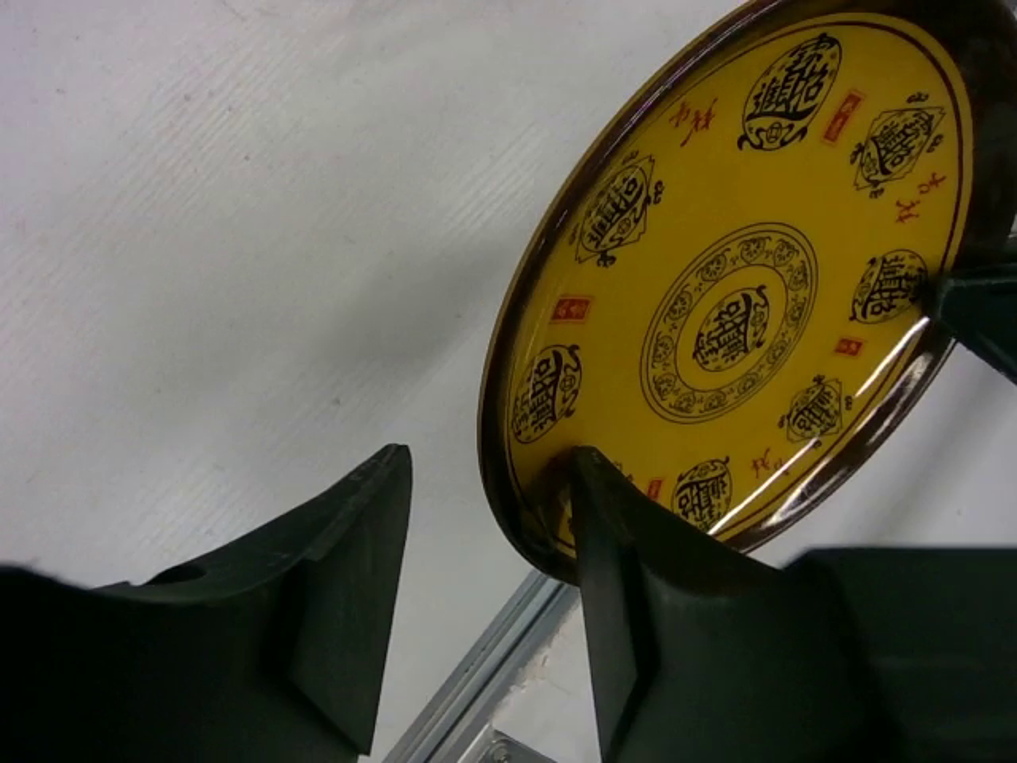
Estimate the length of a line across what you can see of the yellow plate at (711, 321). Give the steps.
Actual span ≈ 14.5 cm
Opposite edges: (527, 555), (938, 42)
Span in pixels = sqrt((938 - 527)^2 + (555 - 42)^2) = 657 px
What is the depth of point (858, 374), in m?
0.189
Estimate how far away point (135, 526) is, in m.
0.280
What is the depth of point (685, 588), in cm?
6.2
